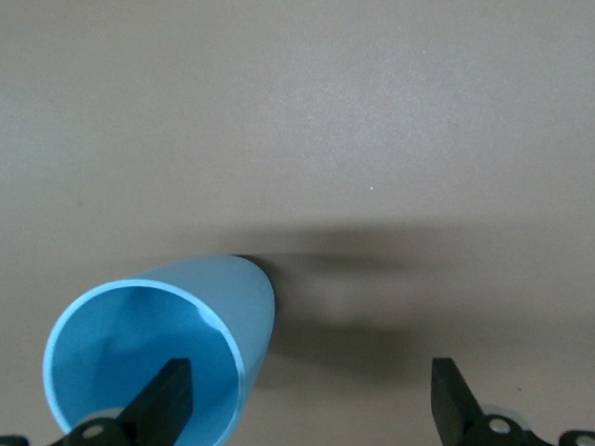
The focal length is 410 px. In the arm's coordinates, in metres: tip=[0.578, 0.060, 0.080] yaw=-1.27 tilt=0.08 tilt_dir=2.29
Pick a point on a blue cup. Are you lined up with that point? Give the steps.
Blue cup: at (136, 335)
Where the gripper would land: (332, 296)
Gap right in the image ≈ -0.098 m
Gap up in the image ≈ -0.004 m
Image right, in the arm's axes = (cos(yaw), sin(yaw)) = (cos(-1.27), sin(-1.27)) = (0.296, -0.955)
Image up, in the arm's axes = (-sin(yaw), cos(yaw)) = (0.955, 0.296)
Move = gap right × image right + gap up × image up = -0.098 × (0.296, -0.955) + (-0.004) × (0.955, 0.296) = (-0.033, 0.092) m
Goal = tip + move = (0.578, 0.060) + (-0.033, 0.092) = (0.545, 0.152) m
Distance to move = √((-0.033)² + 0.092²) = 0.098 m
Lined up (within 0.02 m)? 0.098 ≥ 0.02, so no
